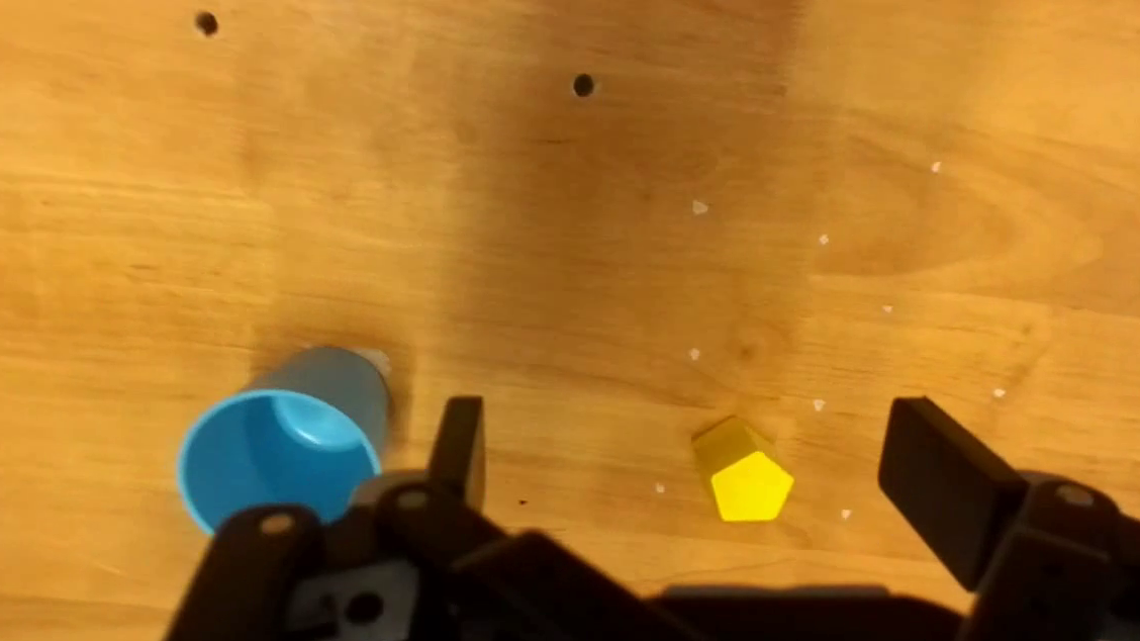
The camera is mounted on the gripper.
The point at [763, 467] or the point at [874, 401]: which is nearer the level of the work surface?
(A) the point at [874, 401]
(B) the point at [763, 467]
A
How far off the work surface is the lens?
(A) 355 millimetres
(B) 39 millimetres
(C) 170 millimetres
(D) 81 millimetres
A
